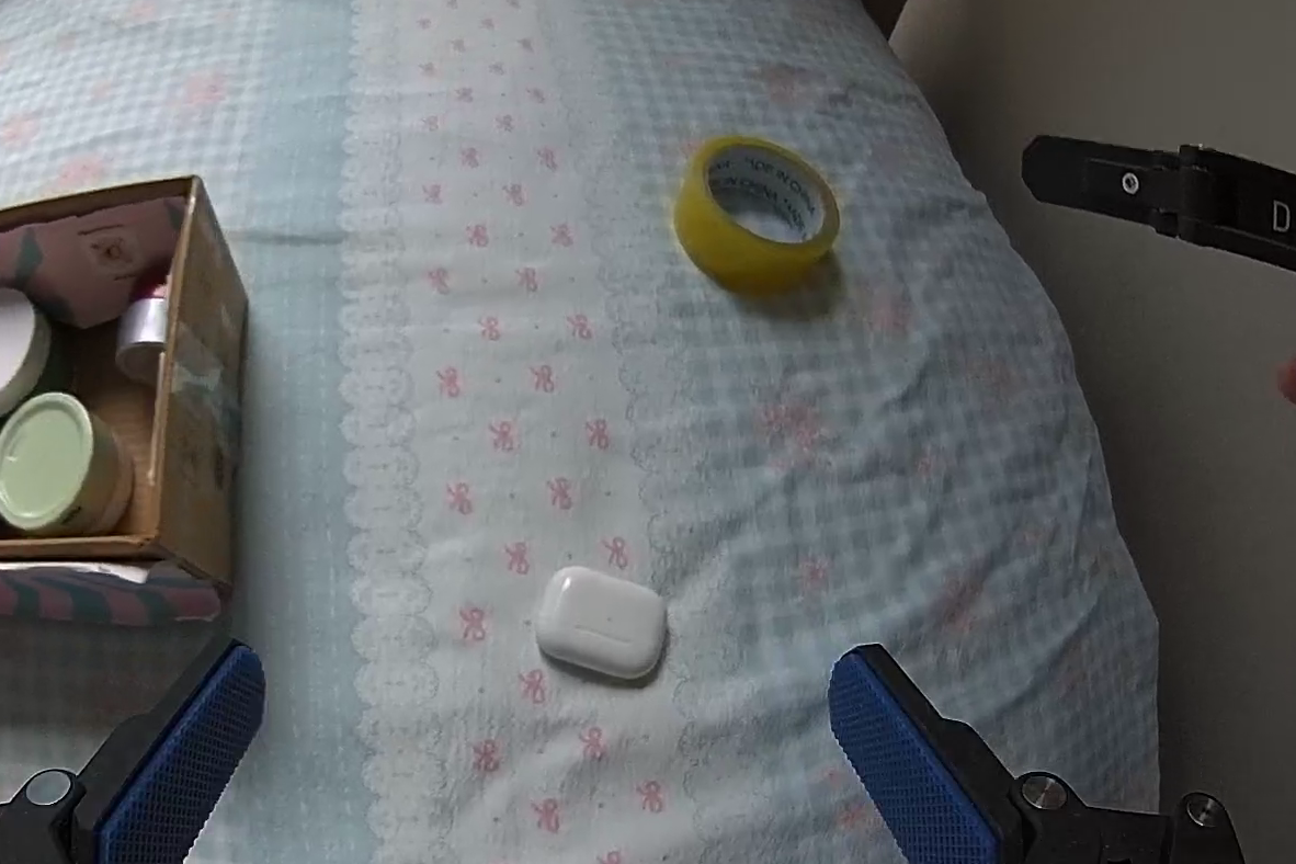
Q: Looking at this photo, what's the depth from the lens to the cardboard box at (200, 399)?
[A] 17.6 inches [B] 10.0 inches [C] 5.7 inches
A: [B]
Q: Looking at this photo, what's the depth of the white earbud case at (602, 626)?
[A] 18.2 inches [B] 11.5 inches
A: [B]
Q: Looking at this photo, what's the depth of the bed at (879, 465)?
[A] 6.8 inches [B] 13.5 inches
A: [B]
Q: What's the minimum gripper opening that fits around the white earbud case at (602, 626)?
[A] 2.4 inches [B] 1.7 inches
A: [A]
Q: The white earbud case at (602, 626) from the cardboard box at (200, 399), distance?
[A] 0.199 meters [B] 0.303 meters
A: [A]
